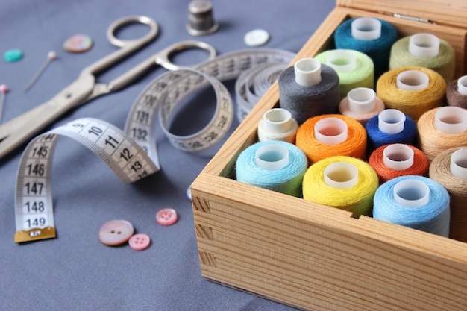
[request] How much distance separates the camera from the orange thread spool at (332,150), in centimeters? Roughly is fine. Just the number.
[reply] 52
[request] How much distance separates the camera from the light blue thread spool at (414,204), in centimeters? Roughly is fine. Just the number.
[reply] 49
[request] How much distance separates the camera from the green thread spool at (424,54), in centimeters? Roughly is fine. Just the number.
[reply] 58
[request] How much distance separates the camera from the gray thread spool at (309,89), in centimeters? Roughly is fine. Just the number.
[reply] 54
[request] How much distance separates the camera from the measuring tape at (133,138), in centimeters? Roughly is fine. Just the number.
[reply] 64
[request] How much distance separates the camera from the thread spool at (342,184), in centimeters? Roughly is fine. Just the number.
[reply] 50
